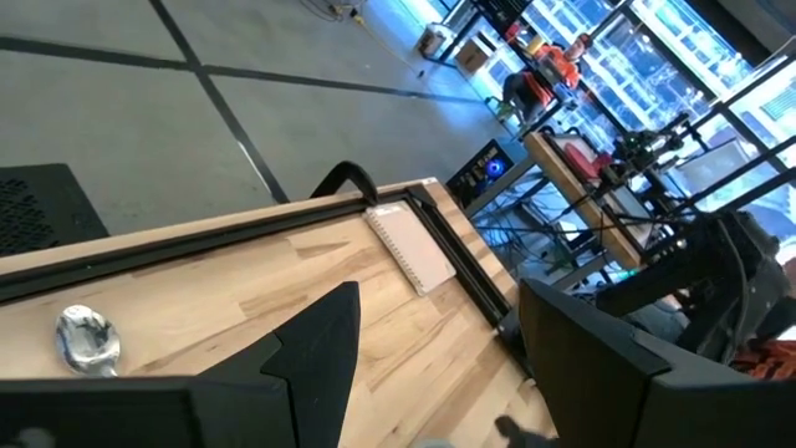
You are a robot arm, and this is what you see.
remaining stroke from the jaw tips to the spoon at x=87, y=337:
19.3 centimeters
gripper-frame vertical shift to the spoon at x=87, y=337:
15.1 centimeters down
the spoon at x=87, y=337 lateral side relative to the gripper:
Left
